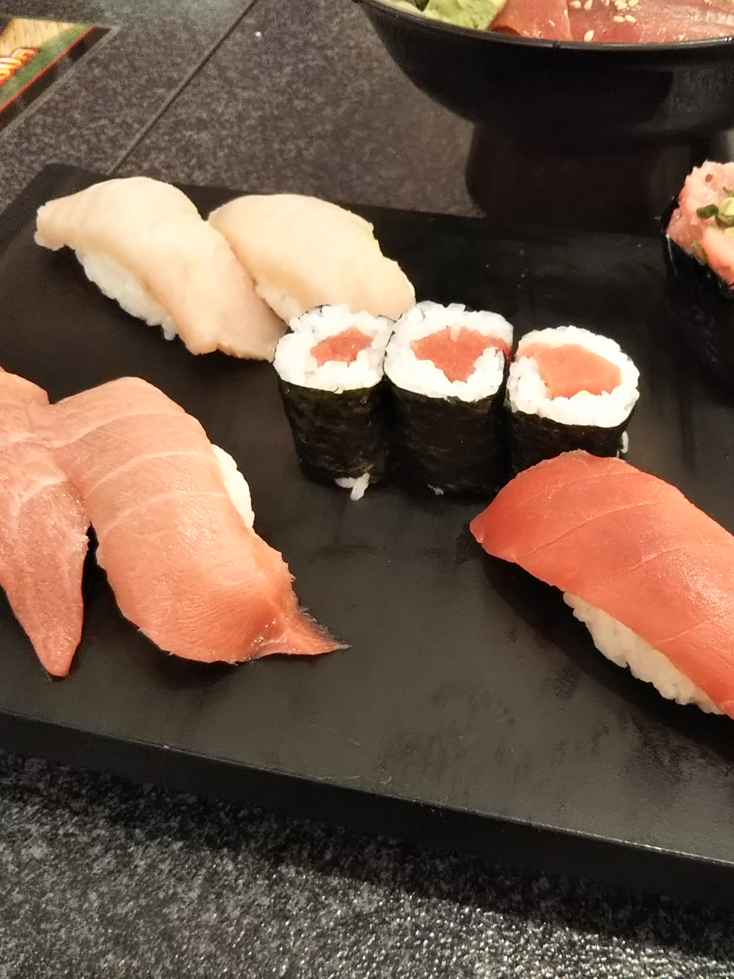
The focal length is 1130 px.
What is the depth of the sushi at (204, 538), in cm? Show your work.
Opposite edges: (81, 392), (254, 658)
Real span ~ 6.7 cm
Span in the image = sqrt((254 - 81)**2 + (658 - 392)**2) = 317 px
Depth = focal length * real span / span in the image = 1130 * 6.7 / 317 = 23.9 cm
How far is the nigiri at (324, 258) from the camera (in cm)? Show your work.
Opposite edges: (209, 215), (414, 302)
Real span ~ 5.7 cm
Span in the image = sqrt((414 - 209)**2 + (302 - 215)**2) = 223 px
Depth = focal length * real span / span in the image = 1130 * 5.7 / 223 = 28.9 cm
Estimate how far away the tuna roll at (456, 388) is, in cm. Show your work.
Opposite edges: (450, 303), (443, 494)
Real span ~ 4.3 cm
Span in the image = sqrt((450 - 443)**2 + (494 - 303)**2) = 191 px
Depth = focal length * real span / span in the image = 1130 * 4.3 / 191 = 25.4 cm
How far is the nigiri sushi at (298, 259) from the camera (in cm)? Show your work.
Opposite edges: (209, 214), (414, 302)
Real span ~ 5.7 cm
Span in the image = sqrt((414 - 209)**2 + (302 - 214)**2) = 223 px
Depth = focal length * real span / span in the image = 1130 * 5.7 / 223 = 28.9 cm
